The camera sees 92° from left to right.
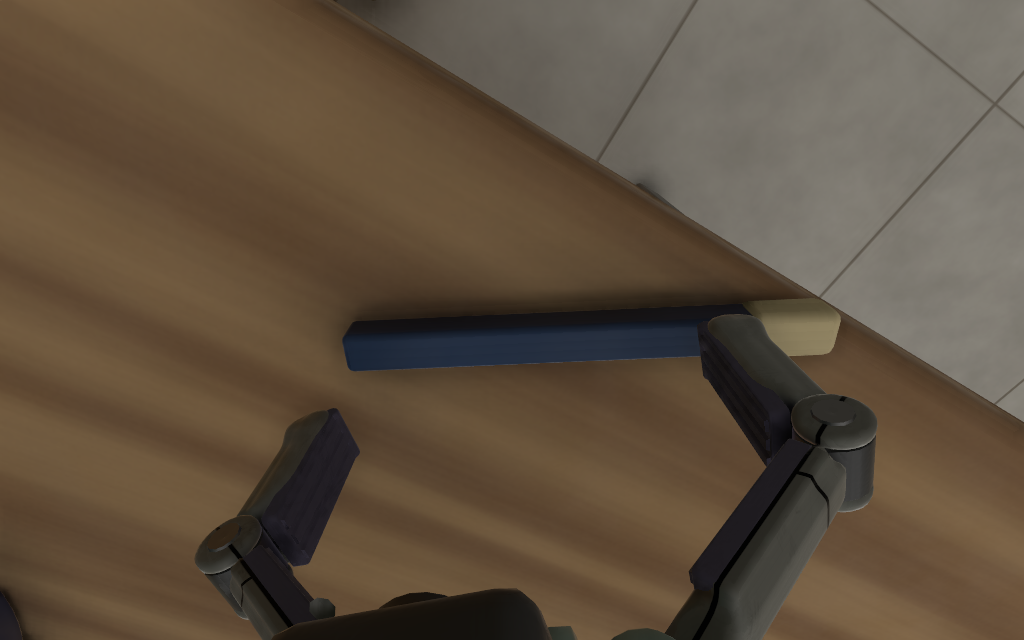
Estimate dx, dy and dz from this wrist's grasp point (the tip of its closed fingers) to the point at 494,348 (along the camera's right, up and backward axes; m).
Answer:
(-0.006, 0.010, -0.012)

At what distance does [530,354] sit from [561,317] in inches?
0.55

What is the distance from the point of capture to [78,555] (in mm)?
194

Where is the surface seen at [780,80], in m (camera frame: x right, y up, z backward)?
(0.416, 0.371, -0.773)

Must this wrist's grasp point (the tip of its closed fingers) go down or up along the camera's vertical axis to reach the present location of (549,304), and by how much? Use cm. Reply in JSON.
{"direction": "up", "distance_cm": 2.2}

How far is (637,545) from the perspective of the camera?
0.634 ft

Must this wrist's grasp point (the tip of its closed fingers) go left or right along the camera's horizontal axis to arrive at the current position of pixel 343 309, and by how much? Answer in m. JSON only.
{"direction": "left", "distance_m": 0.051}

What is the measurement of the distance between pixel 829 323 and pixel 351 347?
13.2 centimetres

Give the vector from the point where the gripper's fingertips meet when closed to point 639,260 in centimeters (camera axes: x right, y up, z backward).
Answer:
(3.5, 3.5, -1.4)

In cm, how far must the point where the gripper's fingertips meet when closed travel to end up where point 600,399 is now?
4.5

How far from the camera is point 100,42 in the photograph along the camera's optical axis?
0.385ft

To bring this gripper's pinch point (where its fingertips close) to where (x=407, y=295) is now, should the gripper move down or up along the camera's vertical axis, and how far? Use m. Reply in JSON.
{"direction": "up", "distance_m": 0.025}

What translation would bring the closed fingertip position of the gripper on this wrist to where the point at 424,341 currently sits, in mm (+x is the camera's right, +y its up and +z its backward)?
(-26, 12, -11)

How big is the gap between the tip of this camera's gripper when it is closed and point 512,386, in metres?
0.03

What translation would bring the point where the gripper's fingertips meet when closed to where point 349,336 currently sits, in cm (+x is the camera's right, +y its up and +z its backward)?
(-4.7, 1.3, -1.1)

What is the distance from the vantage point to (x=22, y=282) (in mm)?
144

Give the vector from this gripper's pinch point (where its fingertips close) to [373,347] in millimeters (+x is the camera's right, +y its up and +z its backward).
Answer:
(-40, 10, -12)

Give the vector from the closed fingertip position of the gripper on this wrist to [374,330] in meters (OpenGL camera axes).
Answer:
(-0.040, 0.015, -0.013)

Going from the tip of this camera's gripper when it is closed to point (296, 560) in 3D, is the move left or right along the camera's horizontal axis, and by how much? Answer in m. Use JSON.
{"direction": "left", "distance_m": 0.046}
